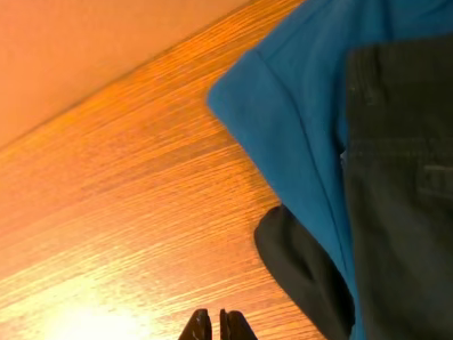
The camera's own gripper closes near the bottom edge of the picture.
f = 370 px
Prompt: Determine if the end effector, advanced 0.2 metres along its pointing direction, would still be short of the dark cloth at (301,267).
Response: No

Prompt: move needed by the fingertips to reach the light-blue cloth at (276,97), gripper frame
I need it in m.
Response: right: 0.04, then up: 0.02, then forward: 0.19

Prompt: Is the gripper lined up with the dark cloth at (301,267) to within 0.045 metres?
Response: No

